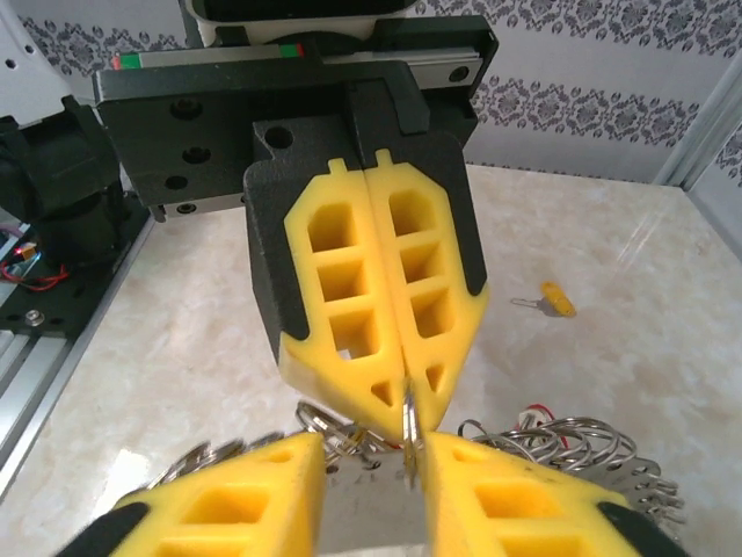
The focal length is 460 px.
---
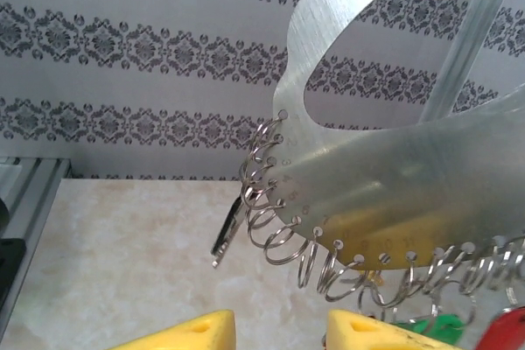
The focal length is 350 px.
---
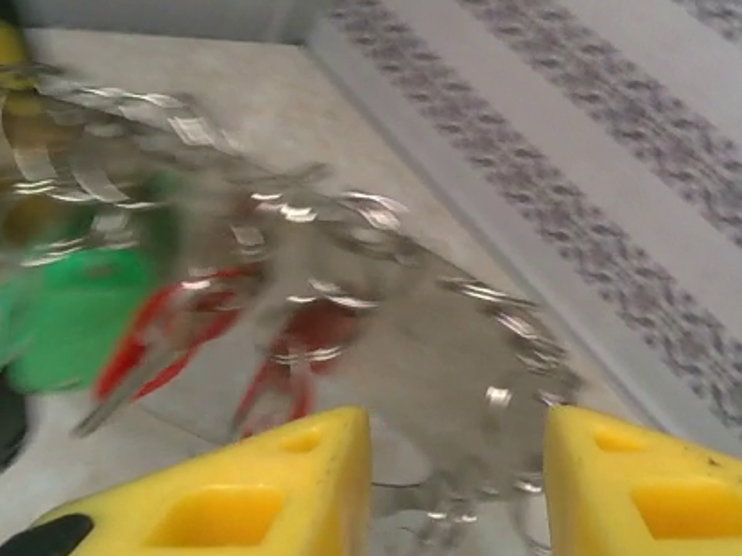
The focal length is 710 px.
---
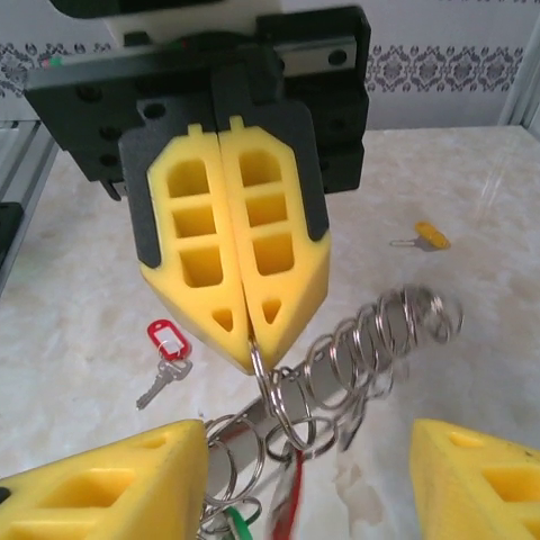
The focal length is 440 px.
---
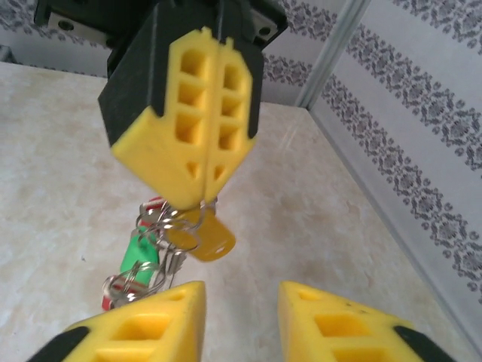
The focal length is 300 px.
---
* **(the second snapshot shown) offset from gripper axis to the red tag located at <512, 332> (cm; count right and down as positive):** 8.1, 2.2
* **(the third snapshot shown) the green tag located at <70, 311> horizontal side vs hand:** left
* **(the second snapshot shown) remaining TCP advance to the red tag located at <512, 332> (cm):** 1.8
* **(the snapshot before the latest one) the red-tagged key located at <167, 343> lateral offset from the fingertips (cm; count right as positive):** -11.7
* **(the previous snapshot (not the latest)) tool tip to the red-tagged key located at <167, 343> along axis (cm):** 24.1
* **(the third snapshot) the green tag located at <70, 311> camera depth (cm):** 14.1
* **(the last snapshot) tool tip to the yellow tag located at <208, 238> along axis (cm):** 4.3
